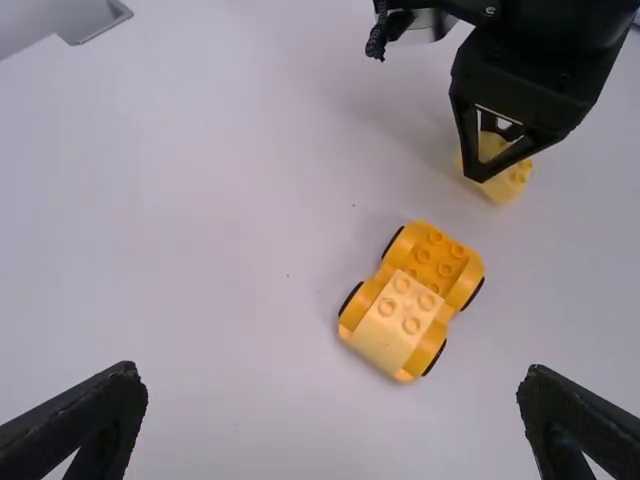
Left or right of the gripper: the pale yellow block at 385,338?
Right
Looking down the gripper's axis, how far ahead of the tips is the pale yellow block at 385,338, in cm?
Around 9.7 cm
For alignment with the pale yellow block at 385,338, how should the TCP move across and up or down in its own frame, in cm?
Right by 3.0 cm, down by 6.6 cm
